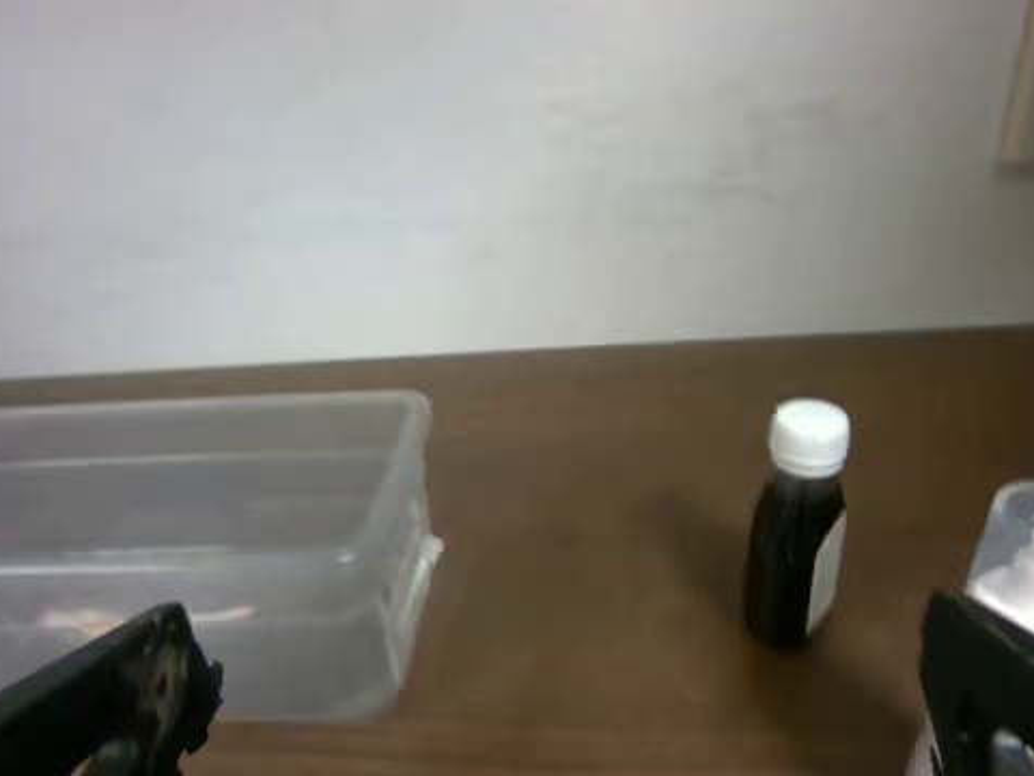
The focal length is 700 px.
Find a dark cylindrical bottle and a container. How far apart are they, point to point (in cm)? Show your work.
Dark cylindrical bottle: at (802, 514), depth ≈ 29.0 cm
Container: at (46, 518), depth ≈ 41.2 cm
Offset in the image plane ≈ 40.2 cm
Depth offset = 41.2 − 29.0 = 12.2 cm
Total distance = √(offset in the image plane² + depth offset²) = √(40.2² + 12.2²) = 42.0 cm
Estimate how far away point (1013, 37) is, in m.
0.505
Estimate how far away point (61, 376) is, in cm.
68.9
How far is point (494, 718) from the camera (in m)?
0.303
